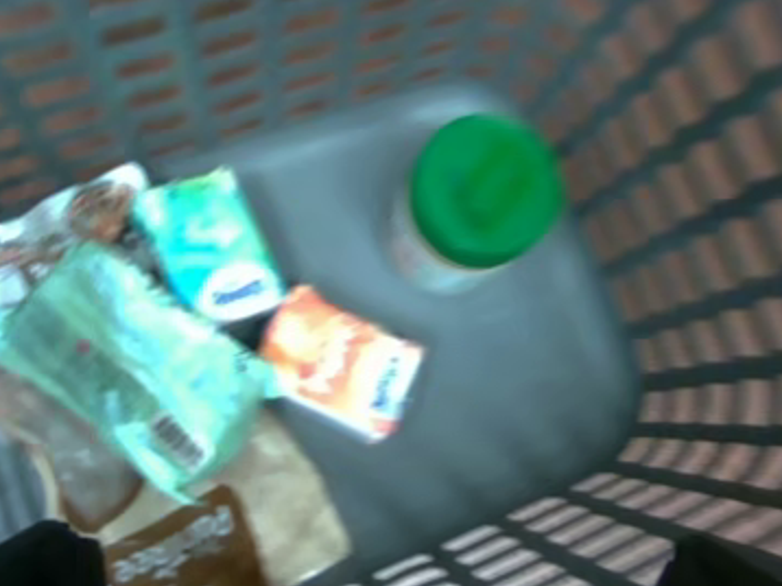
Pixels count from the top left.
Prompt: Given the gripper's current pointing direction, how far ahead of the fingertips is the packets at pixel column 143, row 366, in centimetres?
Response: ~19.4 centimetres

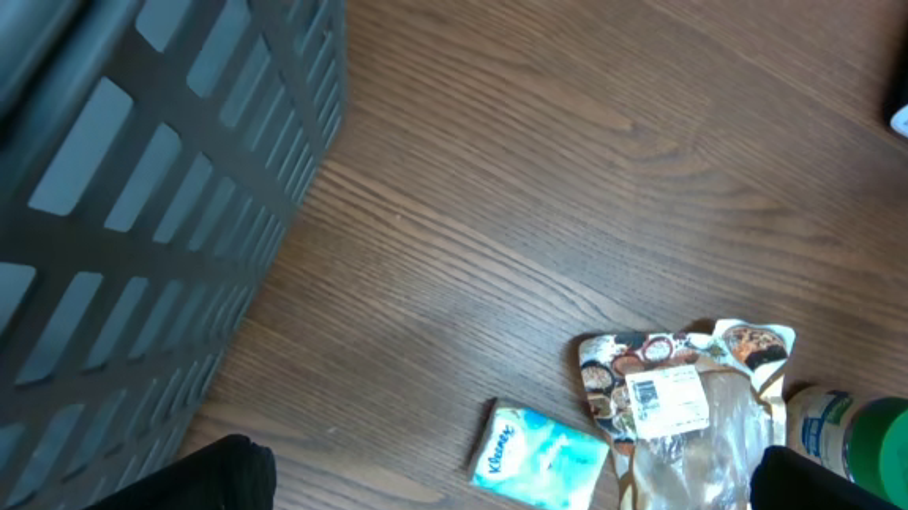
Prompt: Given the gripper's current pointing direction, how far ahead of the fingertips is the grey slatted basket at pixel column 142, row 188, in centimetres?
Response: ~5.5 centimetres

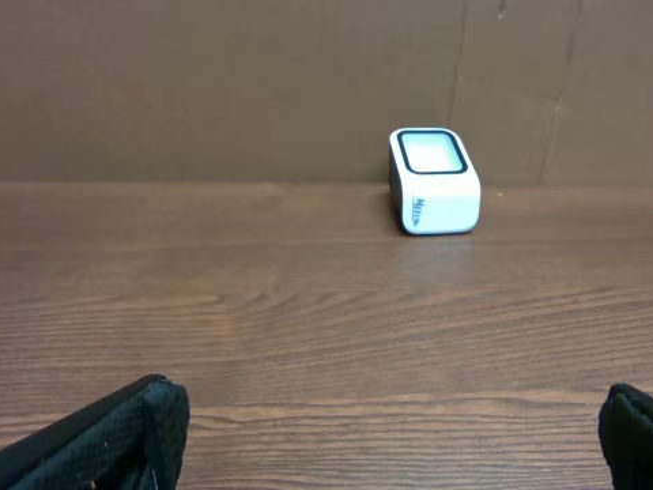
Prompt: Given the gripper's current pointing direction, how far ahead of the fingertips is the scanner, in centimetres?
Response: ~39.8 centimetres

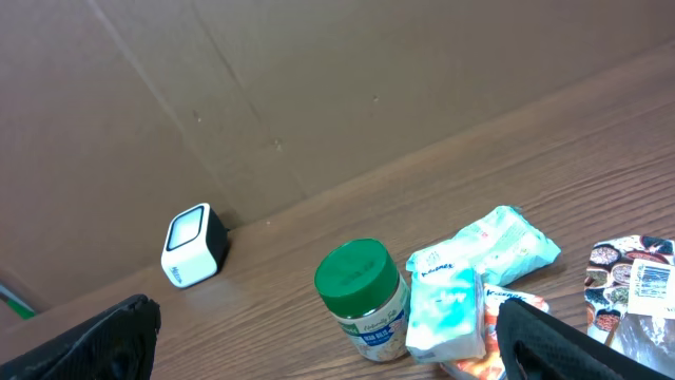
Prompt: Given the gripper's current pointing direction, how far ahead of the fingertips is the jar, in centimetres?
Response: ~12.4 centimetres

